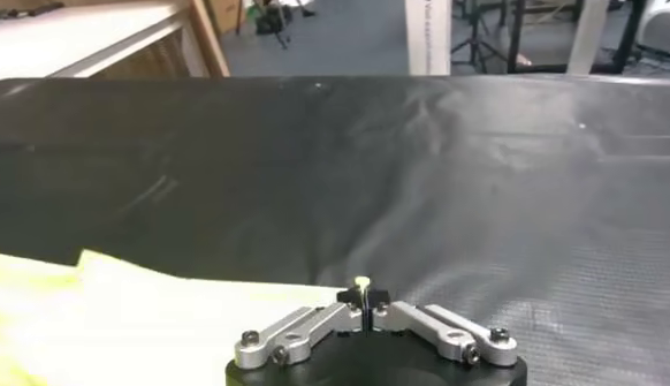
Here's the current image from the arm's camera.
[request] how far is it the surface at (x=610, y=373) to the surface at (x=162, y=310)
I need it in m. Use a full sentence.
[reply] The distance from the surface at (x=610, y=373) to the surface at (x=162, y=310) is 0.249m.
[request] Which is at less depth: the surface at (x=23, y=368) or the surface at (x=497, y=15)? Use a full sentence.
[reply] Of the surface at (x=23, y=368) and the surface at (x=497, y=15), the shallower in depth is the surface at (x=23, y=368).
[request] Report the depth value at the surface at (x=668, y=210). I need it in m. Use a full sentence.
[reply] In this image, the depth of the surface at (x=668, y=210) is roughly 0.241m.
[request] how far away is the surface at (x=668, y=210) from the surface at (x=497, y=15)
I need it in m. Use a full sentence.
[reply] Going straight from the surface at (x=497, y=15) to the surface at (x=668, y=210) covers 3.096m.
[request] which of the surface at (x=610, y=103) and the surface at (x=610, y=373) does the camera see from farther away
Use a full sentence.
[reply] Checking the surface at (x=610, y=103) against the surface at (x=610, y=373), the farther from the camera turns out to be the surface at (x=610, y=103).
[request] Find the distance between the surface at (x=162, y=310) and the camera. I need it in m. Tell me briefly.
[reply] The depth of the surface at (x=162, y=310) is 0.238m.
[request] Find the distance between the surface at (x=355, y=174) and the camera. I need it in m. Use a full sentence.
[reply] Seen from the camera, the surface at (x=355, y=174) lies at a depth of 0.323m.
